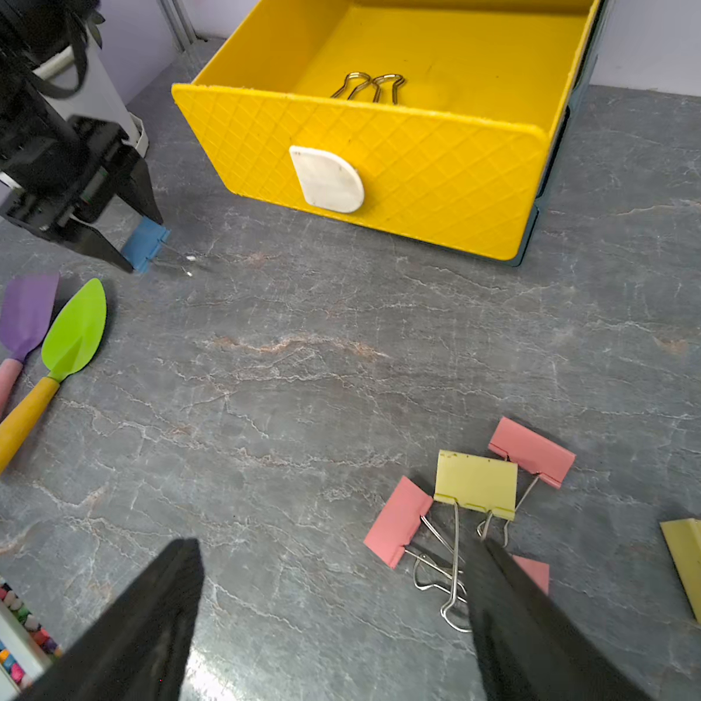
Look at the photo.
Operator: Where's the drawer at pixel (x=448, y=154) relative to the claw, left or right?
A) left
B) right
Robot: B)
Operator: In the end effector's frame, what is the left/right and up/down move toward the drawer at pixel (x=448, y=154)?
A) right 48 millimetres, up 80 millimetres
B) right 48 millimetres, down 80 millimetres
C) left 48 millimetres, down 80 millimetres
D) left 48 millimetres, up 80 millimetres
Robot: A)
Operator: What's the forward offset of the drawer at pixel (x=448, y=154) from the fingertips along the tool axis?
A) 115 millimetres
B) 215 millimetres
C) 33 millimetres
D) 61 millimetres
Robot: A)
